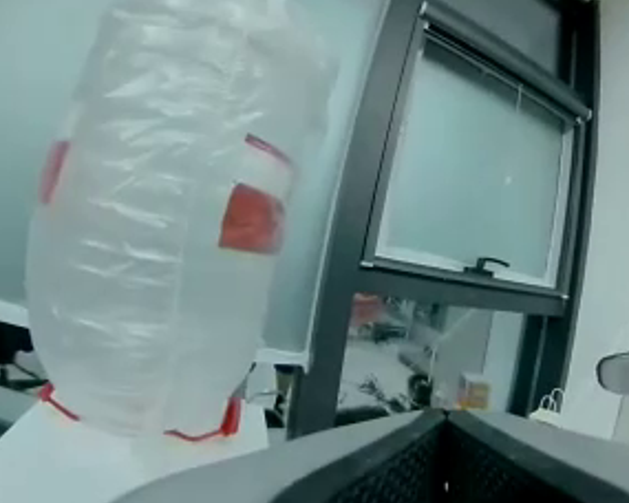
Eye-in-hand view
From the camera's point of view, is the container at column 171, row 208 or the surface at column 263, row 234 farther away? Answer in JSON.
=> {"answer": "surface at column 263, row 234"}
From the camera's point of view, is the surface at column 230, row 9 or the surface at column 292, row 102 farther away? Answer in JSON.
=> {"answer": "surface at column 292, row 102"}
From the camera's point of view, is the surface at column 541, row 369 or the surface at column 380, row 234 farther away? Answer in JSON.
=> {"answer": "surface at column 541, row 369"}
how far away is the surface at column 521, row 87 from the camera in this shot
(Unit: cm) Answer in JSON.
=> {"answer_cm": 98.7}
